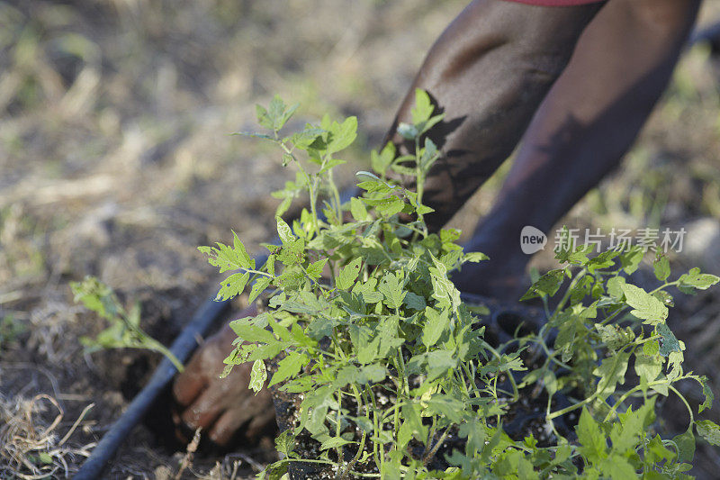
Looking at the picture, what's the actual width of the black hose at pixel x=162, y=377?
0.02 metres
how far away is the green leaf at pixel x=590, y=437 from the camera in this shot
0.62 metres
How long is the green leaf at pixel x=590, y=437 in reality?
0.04 metres
What's the range from the camera to the serrated leaf at pixel x=611, y=373?
0.70 metres
The black hose at pixel x=162, y=377 — depth?
0.90 metres
